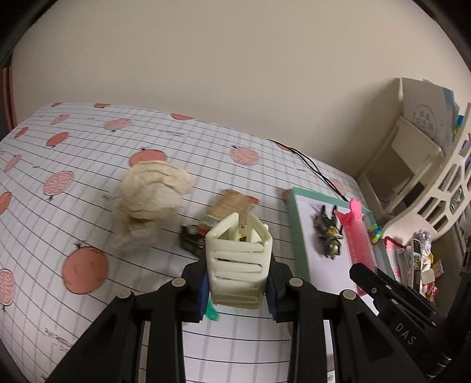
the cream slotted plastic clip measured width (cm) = 3.2
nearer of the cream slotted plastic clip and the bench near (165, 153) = cream slotted plastic clip
